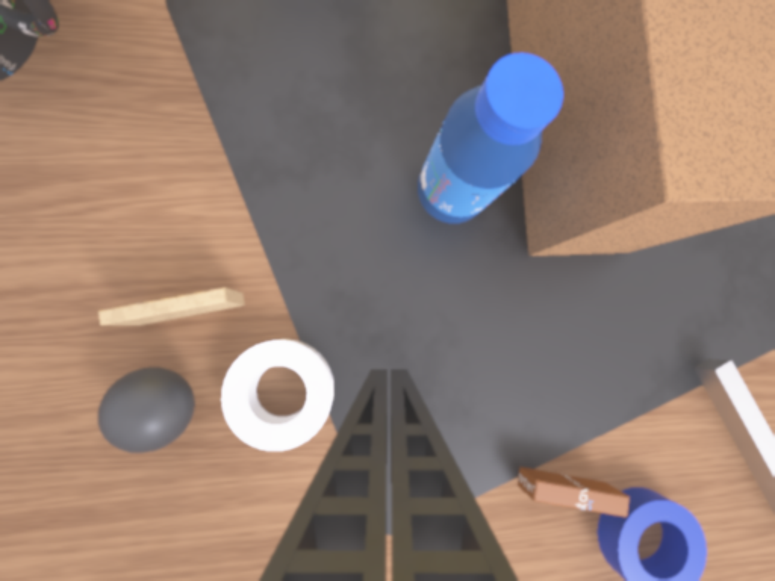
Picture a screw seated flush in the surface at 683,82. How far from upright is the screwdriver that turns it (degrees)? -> 0°
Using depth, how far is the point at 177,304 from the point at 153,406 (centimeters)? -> 4.9 cm
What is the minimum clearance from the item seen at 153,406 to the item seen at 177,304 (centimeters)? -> 2.5 cm
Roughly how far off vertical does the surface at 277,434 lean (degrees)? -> 90°
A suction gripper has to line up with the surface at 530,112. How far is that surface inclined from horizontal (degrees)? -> 0°
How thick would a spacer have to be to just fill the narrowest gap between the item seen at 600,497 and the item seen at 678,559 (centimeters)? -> 0.5 cm
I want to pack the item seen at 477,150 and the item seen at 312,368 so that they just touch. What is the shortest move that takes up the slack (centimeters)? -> 11.1 cm
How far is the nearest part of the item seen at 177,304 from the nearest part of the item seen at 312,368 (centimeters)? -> 2.6 cm
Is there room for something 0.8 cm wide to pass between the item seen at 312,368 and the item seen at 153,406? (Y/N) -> Y
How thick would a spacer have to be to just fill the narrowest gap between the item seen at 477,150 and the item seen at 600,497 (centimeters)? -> 15.6 cm
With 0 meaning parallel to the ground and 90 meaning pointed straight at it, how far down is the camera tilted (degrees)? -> 82°
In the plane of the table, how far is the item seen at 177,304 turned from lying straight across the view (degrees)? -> 11°
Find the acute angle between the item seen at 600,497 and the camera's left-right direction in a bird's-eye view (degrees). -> 11°
